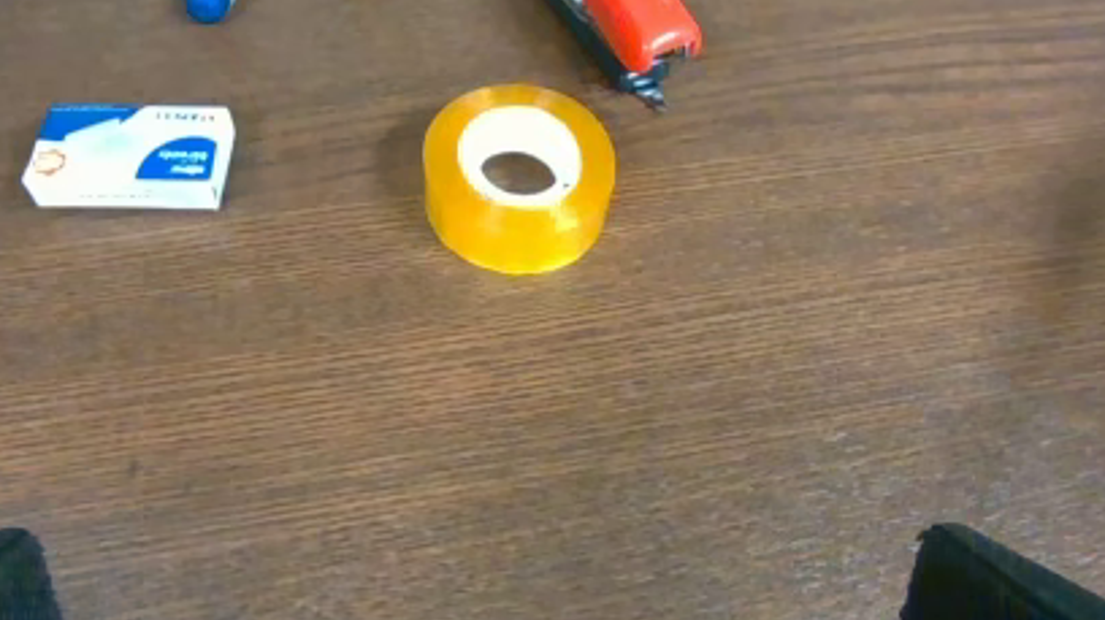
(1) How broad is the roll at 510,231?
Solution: 5.1 centimetres
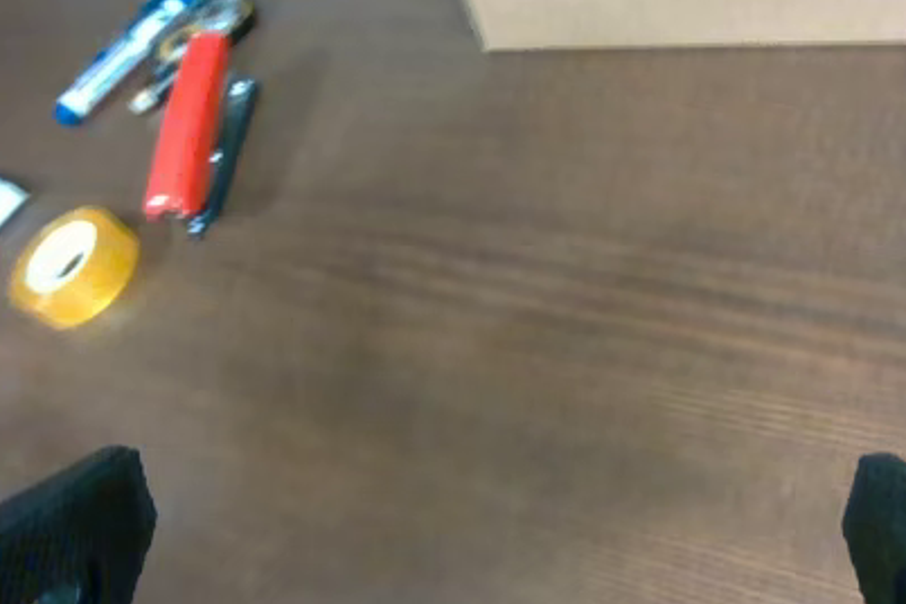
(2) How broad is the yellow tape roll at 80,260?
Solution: 5.5 centimetres
